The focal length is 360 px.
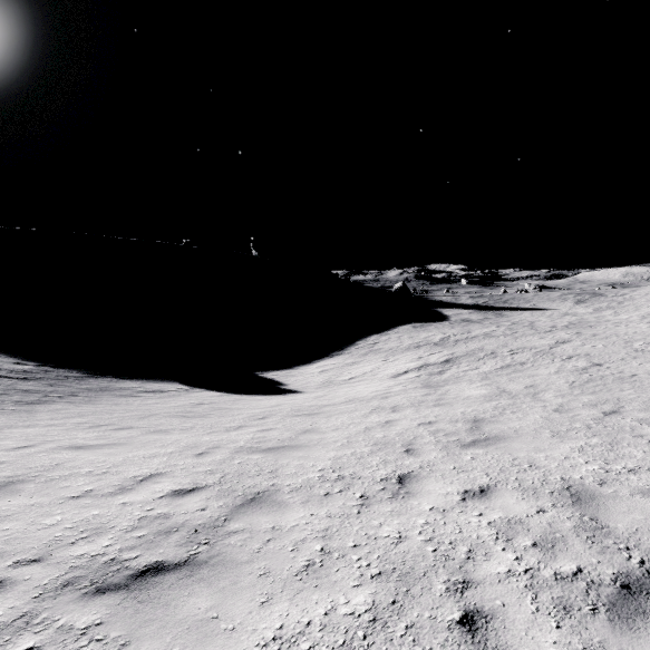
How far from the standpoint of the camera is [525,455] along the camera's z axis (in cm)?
598

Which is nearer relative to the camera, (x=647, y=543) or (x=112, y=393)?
(x=647, y=543)

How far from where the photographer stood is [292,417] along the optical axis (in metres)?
11.2

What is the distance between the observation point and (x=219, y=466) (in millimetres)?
6366

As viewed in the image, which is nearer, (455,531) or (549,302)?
(455,531)

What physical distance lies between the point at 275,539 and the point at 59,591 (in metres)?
1.96

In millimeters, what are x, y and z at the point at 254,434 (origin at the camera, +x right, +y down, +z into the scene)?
(-1756, 2764, 8860)

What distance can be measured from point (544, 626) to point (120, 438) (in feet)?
29.8

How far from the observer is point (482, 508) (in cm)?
423

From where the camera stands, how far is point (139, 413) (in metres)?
12.7

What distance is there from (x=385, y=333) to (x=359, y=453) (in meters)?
33.7

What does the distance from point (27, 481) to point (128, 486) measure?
1812 mm

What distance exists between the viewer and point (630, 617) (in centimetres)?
252

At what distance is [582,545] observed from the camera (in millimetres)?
3362

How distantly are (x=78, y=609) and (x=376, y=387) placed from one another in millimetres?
14855

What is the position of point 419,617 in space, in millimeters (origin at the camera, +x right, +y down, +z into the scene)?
(705, 2185, 2630)

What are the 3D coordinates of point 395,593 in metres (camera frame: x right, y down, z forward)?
(0.58, 2.21, 2.90)

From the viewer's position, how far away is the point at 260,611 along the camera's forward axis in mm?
2806

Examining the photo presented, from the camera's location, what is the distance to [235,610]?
284 centimetres

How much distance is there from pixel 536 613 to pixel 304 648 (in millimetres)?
1695

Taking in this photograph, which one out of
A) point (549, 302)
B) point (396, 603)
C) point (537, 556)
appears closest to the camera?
point (396, 603)

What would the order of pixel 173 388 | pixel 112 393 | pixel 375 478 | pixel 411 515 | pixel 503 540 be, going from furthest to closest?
pixel 173 388, pixel 112 393, pixel 375 478, pixel 411 515, pixel 503 540

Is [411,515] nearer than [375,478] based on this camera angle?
Yes
